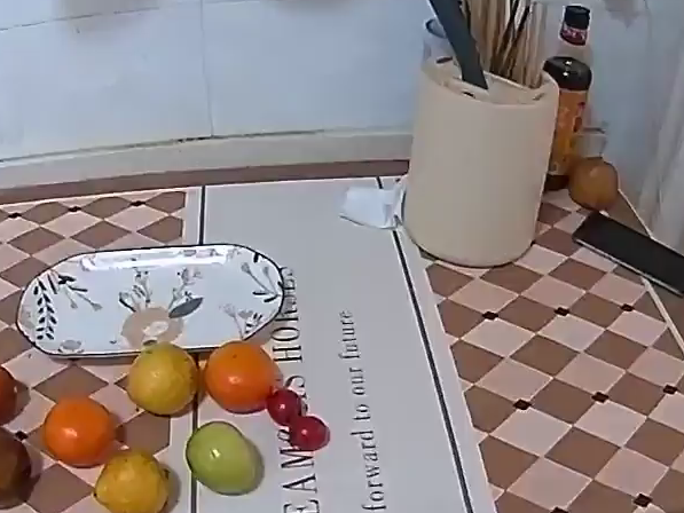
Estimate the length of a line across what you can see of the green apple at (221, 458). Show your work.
Actual size ≈ 6.6 cm
Opposite edges: (195, 432), (252, 489)
Size in the image = √((252 − 195)² + (489 − 432)²) = 81 px
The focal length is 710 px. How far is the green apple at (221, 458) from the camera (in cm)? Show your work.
Depth = focal length × actual size / size in the image = 710 × 6.6 / 81 = 57.9 cm
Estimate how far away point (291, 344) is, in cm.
70.3
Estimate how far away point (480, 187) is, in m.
0.704
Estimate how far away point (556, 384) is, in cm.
66.0
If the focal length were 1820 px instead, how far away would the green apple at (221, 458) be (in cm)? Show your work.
Depth = focal length × actual size / size in the image = 1820 × 6.6 / 81 = 148.3 cm
